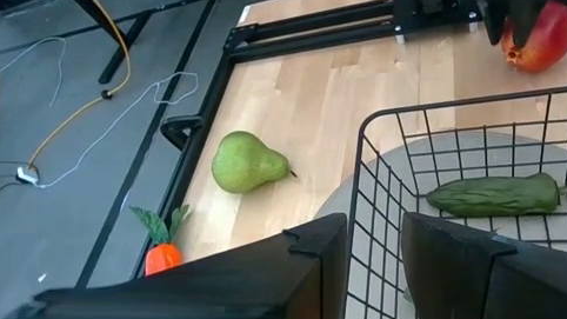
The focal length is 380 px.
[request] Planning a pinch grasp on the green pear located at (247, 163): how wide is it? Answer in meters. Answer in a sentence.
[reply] The green pear located at (247, 163) is approximately 0.09 meters in width.
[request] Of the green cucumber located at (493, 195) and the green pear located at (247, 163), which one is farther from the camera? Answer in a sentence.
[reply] Ranking the green pear located at (247, 163) and the green cucumber located at (493, 195) by depth, the farther comes out as the green pear.
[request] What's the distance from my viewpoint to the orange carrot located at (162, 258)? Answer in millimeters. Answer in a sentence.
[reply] Relative to the camera, the orange carrot located at (162, 258) sits at a depth of 498 millimeters.
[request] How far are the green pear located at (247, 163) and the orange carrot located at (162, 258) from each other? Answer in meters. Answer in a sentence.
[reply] The distance from the green pear located at (247, 163) to the orange carrot located at (162, 258) is 0.17 meters.
